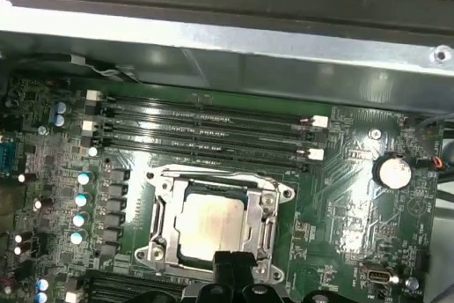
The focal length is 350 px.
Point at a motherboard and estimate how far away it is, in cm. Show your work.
Location: (146, 179)
Edge pixels: (16, 208), (432, 215)
Size in pixels = √((432 - 16)² + (215 - 208)²) = 416 px
Actual size ≈ 28.9 cm
Distance from the camera = focal length × actual size / size in pixels = 350 × 28.9 / 416 = 24.3 cm
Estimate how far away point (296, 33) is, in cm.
8.9
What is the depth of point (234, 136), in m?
0.239
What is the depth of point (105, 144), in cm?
24.7
